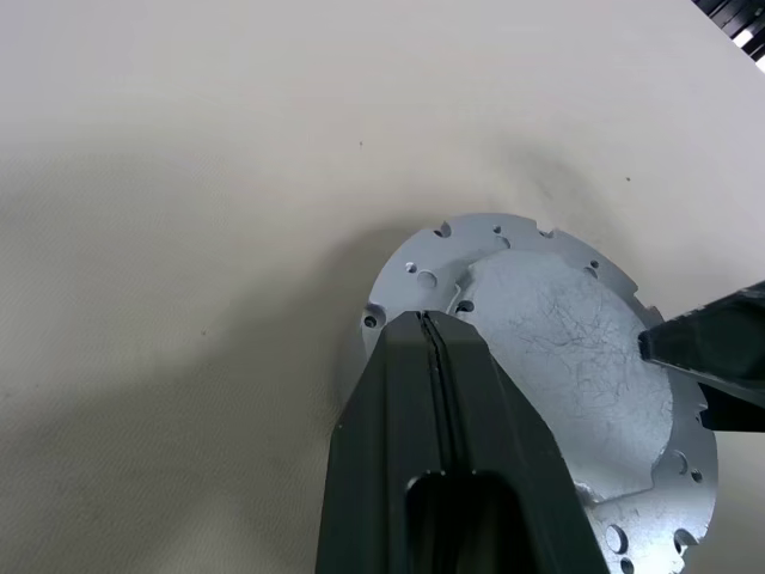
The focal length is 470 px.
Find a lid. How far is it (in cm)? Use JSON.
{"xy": [561, 347], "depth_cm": 11.1}
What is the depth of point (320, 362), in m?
0.124
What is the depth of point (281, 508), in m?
0.104
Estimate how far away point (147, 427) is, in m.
0.101
